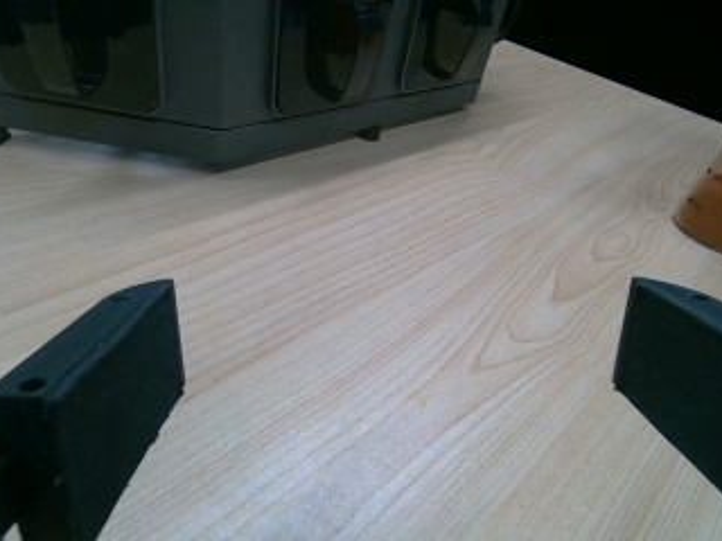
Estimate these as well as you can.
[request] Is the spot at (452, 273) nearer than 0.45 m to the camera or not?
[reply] yep
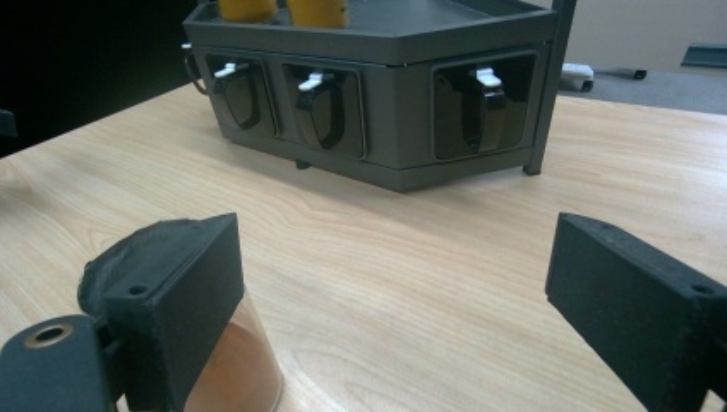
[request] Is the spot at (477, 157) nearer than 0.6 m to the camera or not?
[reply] yep
